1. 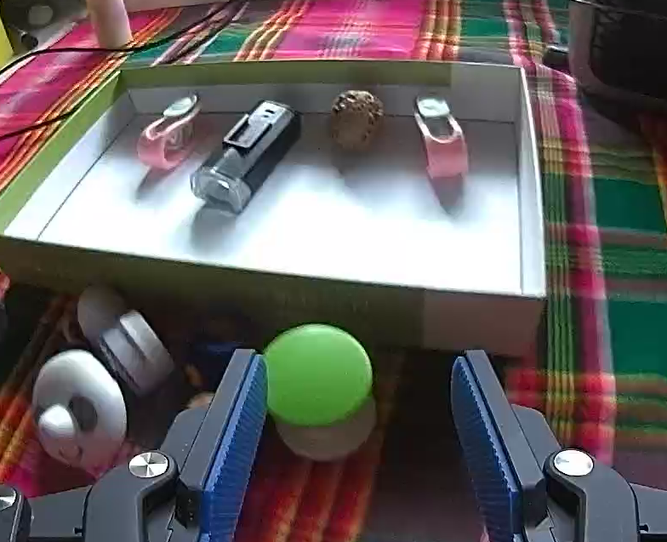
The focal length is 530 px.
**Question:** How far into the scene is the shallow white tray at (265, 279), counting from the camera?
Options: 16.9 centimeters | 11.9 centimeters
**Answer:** 16.9 centimeters

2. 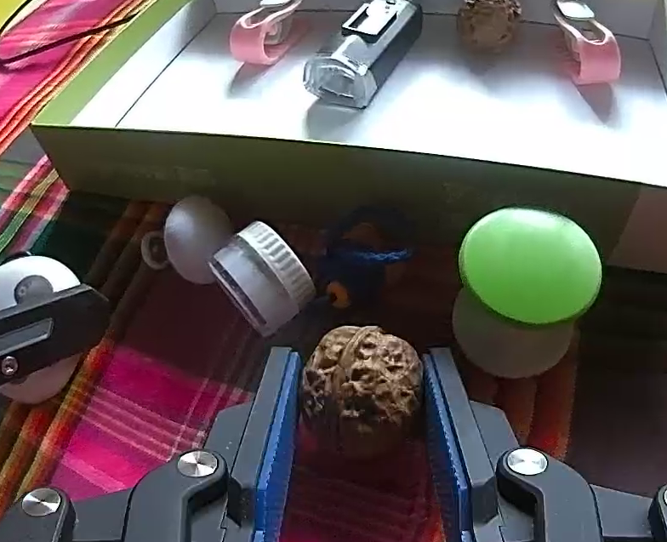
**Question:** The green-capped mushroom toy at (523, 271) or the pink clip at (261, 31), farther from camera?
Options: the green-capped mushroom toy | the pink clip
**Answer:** the pink clip

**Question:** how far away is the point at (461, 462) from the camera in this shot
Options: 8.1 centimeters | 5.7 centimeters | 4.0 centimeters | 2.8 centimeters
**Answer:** 8.1 centimeters

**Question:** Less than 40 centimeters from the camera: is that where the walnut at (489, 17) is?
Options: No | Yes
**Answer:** Yes

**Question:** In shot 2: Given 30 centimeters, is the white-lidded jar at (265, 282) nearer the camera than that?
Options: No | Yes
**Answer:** Yes

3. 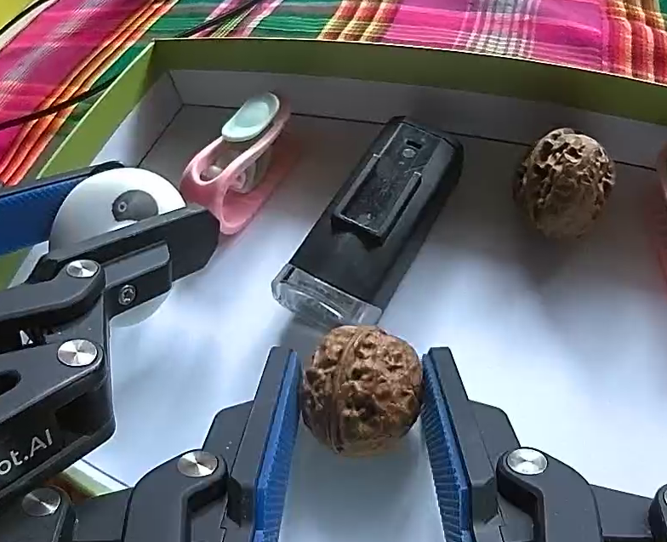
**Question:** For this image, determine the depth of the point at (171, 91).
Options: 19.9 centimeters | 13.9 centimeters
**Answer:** 19.9 centimeters

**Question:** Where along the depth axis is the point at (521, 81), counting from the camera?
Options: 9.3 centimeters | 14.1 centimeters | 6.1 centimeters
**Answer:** 14.1 centimeters

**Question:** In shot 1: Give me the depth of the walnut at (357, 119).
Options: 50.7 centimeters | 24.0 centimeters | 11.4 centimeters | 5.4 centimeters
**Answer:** 24.0 centimeters

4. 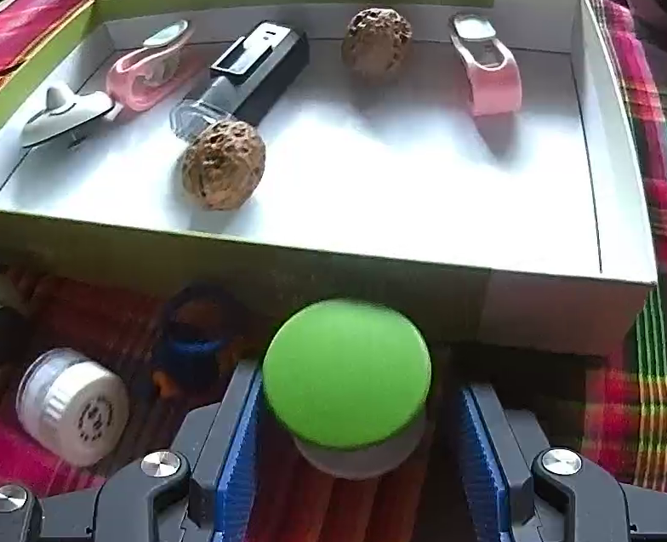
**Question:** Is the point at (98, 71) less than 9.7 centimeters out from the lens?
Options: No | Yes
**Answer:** No

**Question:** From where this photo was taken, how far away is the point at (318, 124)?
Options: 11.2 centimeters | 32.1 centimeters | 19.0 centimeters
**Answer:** 19.0 centimeters

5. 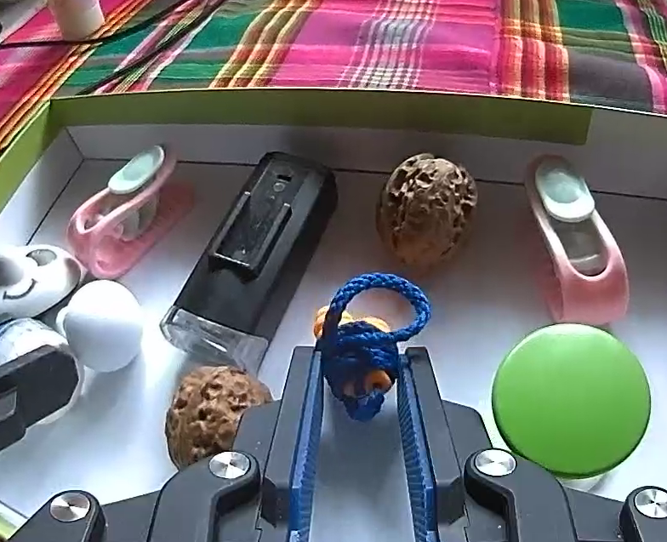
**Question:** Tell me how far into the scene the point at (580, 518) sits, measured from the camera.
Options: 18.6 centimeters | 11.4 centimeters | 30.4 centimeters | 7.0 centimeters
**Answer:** 7.0 centimeters

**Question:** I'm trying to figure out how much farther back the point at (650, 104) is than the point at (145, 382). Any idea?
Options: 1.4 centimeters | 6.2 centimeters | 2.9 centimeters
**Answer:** 2.9 centimeters

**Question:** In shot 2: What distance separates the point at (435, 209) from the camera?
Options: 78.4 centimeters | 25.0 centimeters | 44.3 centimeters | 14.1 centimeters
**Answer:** 14.1 centimeters

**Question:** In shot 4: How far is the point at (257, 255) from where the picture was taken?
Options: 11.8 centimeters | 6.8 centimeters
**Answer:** 11.8 centimeters

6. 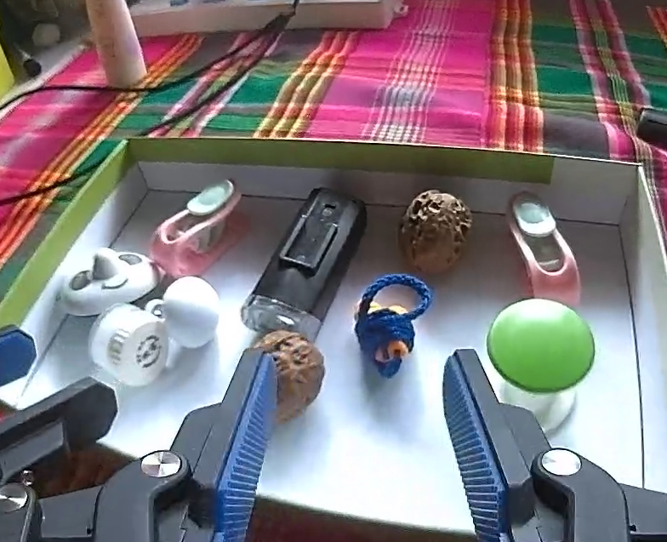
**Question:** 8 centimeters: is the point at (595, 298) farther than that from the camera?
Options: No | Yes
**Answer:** Yes

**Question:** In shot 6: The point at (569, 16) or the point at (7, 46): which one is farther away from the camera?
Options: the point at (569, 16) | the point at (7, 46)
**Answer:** the point at (7, 46)

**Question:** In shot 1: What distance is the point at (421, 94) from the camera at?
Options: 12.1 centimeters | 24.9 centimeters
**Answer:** 24.9 centimeters

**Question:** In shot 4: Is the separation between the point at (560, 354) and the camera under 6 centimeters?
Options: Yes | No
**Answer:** No

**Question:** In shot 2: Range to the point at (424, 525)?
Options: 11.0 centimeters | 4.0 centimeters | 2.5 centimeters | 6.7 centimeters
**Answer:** 11.0 centimeters

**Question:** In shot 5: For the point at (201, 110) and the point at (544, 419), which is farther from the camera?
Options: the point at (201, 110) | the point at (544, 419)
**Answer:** the point at (201, 110)

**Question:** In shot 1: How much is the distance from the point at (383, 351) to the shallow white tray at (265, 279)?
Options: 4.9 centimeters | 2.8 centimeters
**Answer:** 4.9 centimeters

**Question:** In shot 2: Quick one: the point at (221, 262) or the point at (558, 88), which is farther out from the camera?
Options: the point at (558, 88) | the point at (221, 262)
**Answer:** the point at (558, 88)

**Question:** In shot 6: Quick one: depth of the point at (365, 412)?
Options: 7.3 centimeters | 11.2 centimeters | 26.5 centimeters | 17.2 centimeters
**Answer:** 17.2 centimeters

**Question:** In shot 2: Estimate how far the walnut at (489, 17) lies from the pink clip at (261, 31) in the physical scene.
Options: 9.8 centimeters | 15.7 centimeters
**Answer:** 9.8 centimeters

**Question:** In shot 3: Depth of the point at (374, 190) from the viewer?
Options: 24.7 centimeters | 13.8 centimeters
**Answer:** 13.8 centimeters

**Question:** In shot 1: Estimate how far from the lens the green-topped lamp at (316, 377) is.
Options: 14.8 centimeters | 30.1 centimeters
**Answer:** 14.8 centimeters

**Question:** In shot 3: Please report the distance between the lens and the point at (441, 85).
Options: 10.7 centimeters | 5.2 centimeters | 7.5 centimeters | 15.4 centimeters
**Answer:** 15.4 centimeters

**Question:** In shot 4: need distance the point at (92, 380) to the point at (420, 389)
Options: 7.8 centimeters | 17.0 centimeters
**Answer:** 7.8 centimeters

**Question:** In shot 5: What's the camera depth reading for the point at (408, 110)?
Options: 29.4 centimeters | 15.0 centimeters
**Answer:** 15.0 centimeters

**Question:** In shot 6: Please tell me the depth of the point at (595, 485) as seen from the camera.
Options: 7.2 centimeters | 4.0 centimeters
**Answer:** 7.2 centimeters

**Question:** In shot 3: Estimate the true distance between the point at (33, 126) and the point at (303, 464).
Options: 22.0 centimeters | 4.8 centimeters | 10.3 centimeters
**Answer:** 22.0 centimeters

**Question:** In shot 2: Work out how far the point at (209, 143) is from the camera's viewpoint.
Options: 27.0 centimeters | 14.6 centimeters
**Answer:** 14.6 centimeters

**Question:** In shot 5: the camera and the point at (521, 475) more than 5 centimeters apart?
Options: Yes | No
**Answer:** Yes

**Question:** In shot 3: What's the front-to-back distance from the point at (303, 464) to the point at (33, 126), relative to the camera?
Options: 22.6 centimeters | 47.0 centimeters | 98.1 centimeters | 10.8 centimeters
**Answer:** 10.8 centimeters

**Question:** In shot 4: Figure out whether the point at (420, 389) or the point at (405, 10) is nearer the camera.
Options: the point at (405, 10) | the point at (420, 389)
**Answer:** the point at (420, 389)

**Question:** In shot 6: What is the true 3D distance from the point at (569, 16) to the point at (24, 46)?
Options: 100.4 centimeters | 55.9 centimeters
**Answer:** 55.9 centimeters

